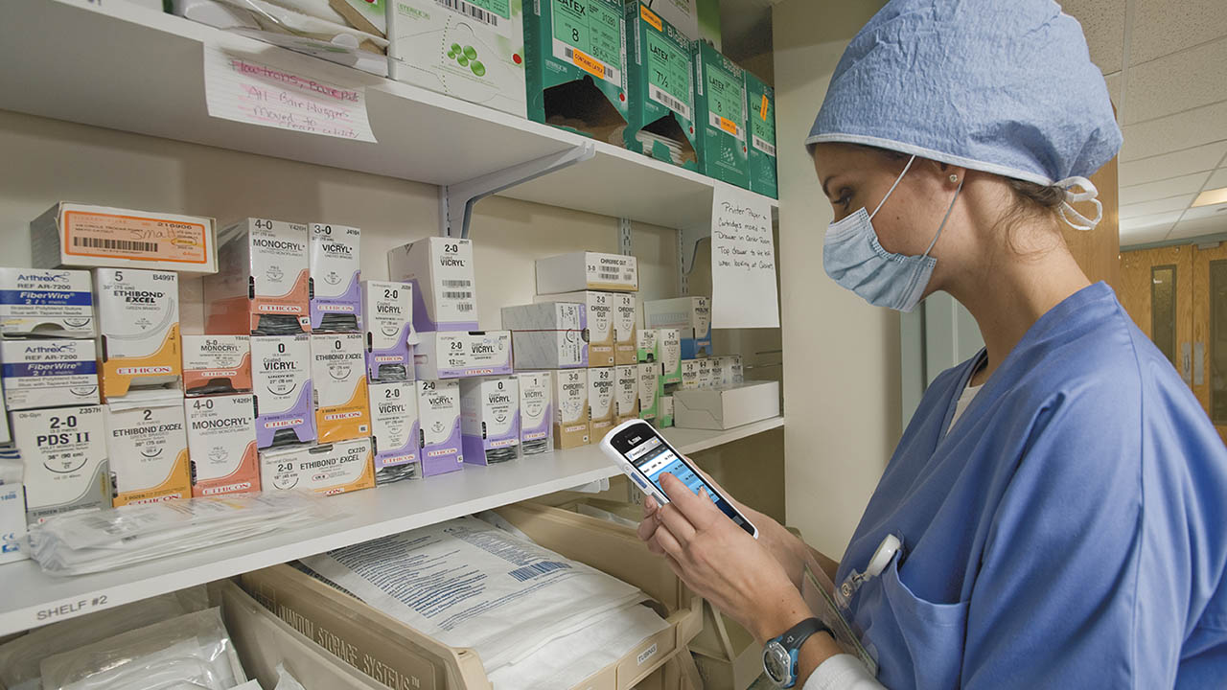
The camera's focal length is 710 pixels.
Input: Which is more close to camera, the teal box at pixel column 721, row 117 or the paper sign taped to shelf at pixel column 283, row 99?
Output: the paper sign taped to shelf
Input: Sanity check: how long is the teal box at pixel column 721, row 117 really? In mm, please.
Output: 218 mm
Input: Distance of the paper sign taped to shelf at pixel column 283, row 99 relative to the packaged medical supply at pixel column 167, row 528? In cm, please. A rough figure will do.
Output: 35 cm
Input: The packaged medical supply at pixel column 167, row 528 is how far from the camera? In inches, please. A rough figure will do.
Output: 21 in
